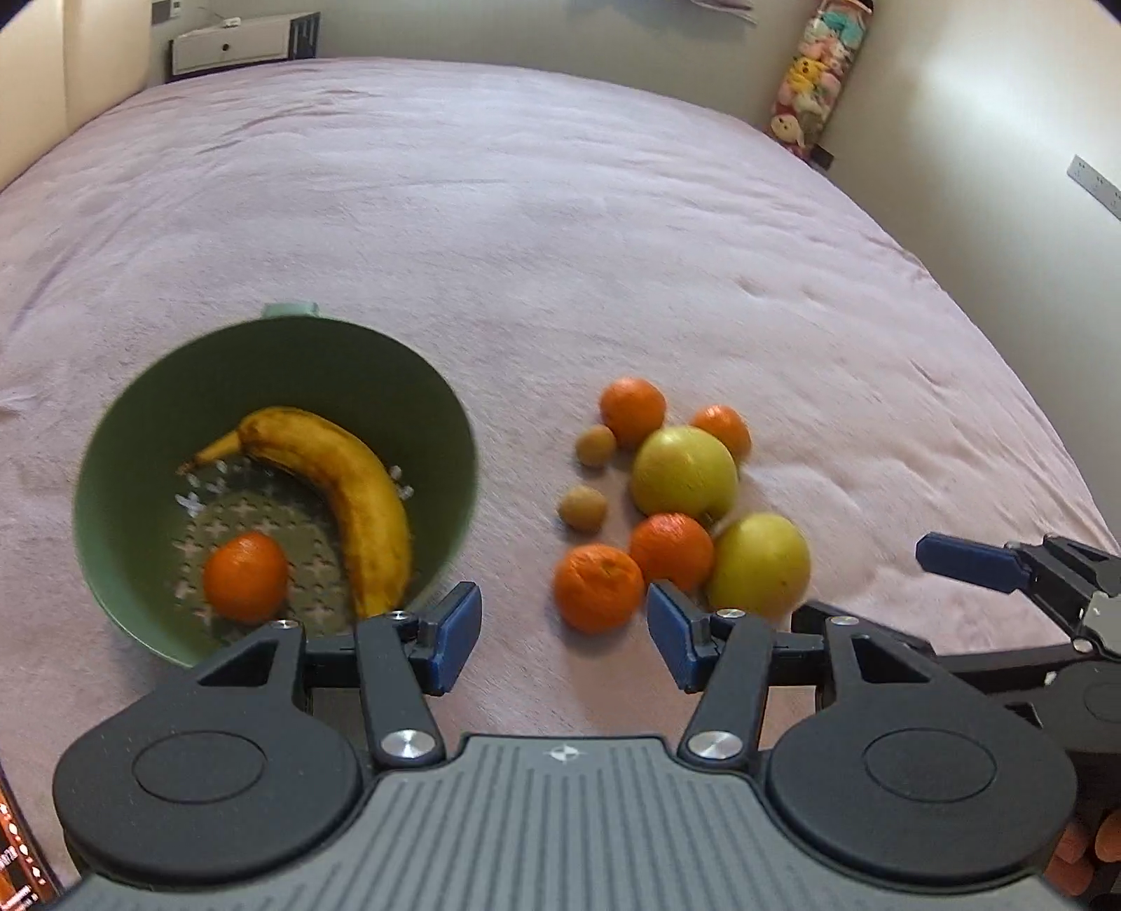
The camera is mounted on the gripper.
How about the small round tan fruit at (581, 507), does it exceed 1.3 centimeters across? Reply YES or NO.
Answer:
YES
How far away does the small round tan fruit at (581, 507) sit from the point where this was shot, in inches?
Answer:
11.5 inches
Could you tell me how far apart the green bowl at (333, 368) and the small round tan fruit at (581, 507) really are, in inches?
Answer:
6.3 inches
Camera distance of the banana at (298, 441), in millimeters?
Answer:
256 millimeters
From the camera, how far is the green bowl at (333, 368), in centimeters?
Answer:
26.7 centimeters
